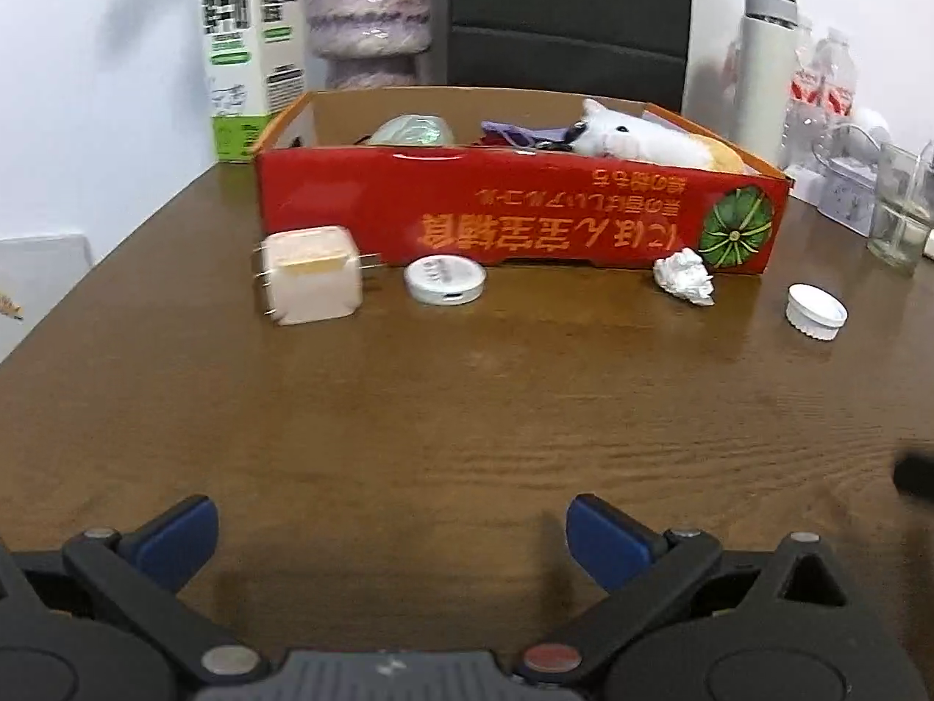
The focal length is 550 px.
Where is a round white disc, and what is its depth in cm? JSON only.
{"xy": [443, 279], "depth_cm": 27.2}
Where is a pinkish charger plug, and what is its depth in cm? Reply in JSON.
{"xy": [312, 274], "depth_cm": 24.4}
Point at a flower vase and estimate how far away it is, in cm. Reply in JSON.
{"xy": [367, 1], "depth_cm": 44.6}
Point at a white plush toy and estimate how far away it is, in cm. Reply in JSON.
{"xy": [627, 141], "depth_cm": 26.3}
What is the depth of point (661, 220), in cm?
27.9
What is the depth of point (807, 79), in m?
0.463
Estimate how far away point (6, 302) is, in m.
0.867
